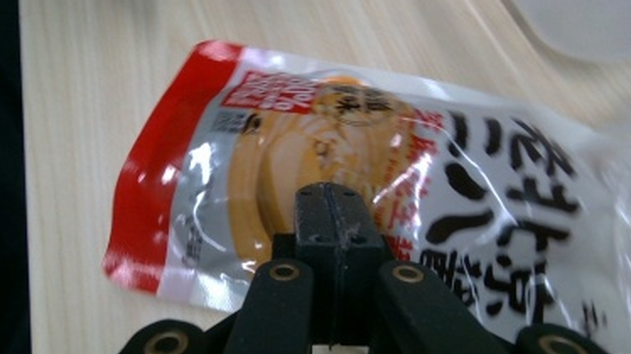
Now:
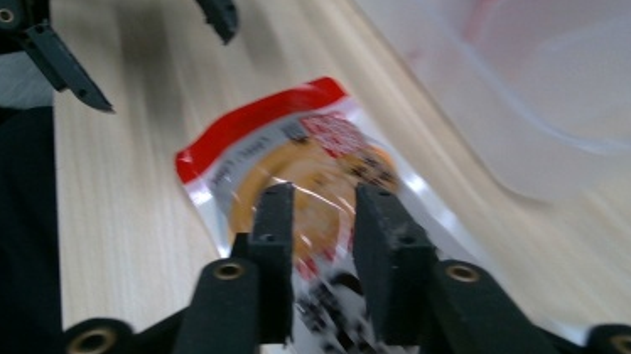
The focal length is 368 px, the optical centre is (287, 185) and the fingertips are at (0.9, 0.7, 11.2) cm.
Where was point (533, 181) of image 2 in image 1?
[583, 42]
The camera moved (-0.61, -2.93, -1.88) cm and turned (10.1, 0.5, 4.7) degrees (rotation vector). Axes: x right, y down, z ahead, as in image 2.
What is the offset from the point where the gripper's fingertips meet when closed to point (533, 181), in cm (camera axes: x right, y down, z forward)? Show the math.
Same point in image 1: (583, 42)
Lens distortion: small
With the camera's turn undone = (583, 42) rotated by (-10.1, -0.5, -4.7) degrees = (552, 91)
Parallax in y = 91 - 181 = -90 px
Pixels from centre = 91 - 185 = -94 px
Depth = (focal length * move down - pixels from centre * move ahead) / parallax = (368 * (-2.93) - (-94) * (-1.88)) / (-90) = (-1078.24 - 176.72) / (-90) = -1254.96 / (-90) = 13.9 cm
Right of the camera = (x - centre x) * depth / focal length = (533 - 287) * 13.9 / 368 = 9.3 cm
Down from the camera = (y - centre y) * depth / focal length = (181 - 185) * 13.9 / 368 = -0.2 cm
Offset = (right, down, depth) - fingertips = (9.3, -0.2, 13.9) - (0.9, 0.7, 11.2) = (8.4, -0.9, 2.7) cm
Would the fingertips close on that exact spot? no
